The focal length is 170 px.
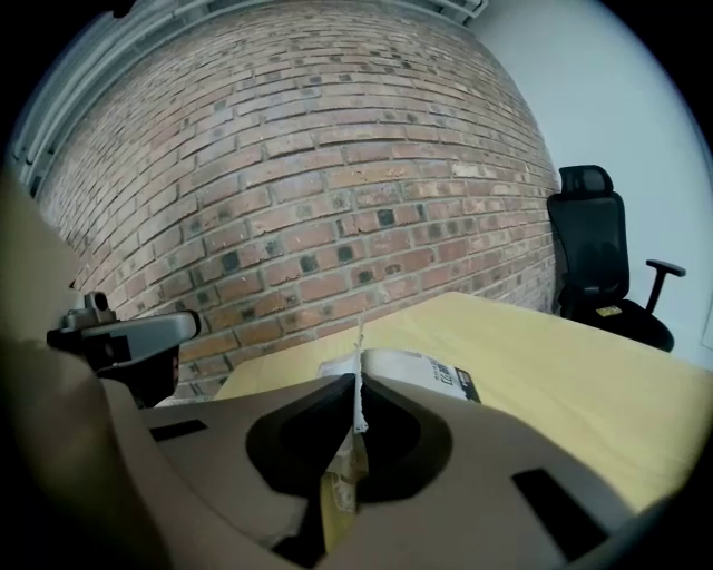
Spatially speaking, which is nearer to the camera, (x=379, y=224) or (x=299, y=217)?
(x=299, y=217)

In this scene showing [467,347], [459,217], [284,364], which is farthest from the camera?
[459,217]

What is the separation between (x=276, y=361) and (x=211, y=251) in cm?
29.8

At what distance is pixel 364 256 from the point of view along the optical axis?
0.389m

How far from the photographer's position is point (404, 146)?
0.359 metres

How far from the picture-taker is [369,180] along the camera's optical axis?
1.180 feet

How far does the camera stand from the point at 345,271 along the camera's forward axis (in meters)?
0.386

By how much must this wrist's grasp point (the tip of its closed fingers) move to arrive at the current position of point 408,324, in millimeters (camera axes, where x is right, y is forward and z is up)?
(117, 246, -20)

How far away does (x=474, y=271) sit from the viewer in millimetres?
462

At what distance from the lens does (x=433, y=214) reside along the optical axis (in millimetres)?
406

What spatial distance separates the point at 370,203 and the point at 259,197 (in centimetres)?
25.6

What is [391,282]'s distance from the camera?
0.412 metres

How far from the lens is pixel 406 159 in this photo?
1.201ft

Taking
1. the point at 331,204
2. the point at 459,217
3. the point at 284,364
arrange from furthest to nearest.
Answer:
the point at 459,217, the point at 331,204, the point at 284,364

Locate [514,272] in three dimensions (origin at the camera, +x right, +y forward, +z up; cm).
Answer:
(60.9, 51.2, 7.3)

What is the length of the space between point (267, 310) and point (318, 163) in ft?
1.188

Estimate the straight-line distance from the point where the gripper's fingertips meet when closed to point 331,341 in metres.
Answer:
0.281

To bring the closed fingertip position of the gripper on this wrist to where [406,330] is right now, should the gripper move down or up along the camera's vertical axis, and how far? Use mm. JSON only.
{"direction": "down", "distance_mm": 28}

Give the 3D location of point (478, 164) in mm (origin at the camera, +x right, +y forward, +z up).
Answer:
(405, 410, 424)

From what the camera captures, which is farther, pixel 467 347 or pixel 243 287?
pixel 243 287

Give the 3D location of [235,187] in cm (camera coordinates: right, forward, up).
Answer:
(-27.9, 30.0, 23.7)

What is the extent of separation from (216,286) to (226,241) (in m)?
0.110

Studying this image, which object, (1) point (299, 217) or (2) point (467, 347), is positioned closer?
(2) point (467, 347)

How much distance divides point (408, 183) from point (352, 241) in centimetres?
21.5

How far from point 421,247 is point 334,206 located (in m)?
0.239

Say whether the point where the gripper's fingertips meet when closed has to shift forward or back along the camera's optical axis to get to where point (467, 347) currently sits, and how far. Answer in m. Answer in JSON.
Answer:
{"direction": "forward", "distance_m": 0.114}

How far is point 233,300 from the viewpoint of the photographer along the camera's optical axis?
1.126 feet
